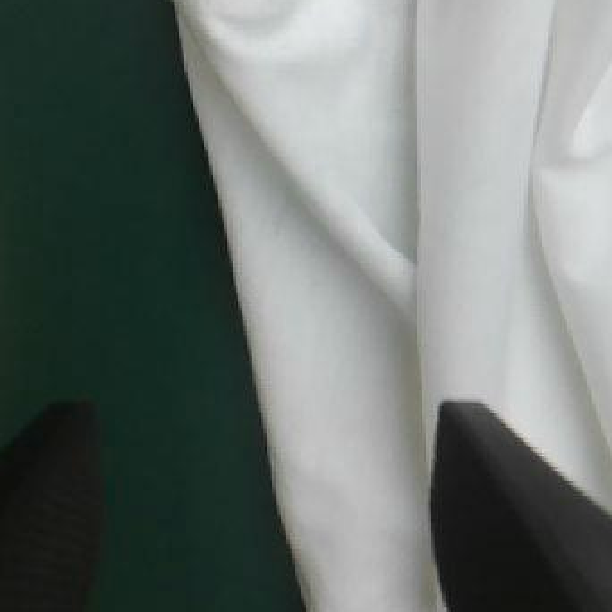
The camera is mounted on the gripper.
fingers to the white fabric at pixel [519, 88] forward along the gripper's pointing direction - 0.096 m.
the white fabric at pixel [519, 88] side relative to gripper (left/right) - Right.
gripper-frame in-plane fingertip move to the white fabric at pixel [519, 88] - 0.057 m right, 0.031 m up.
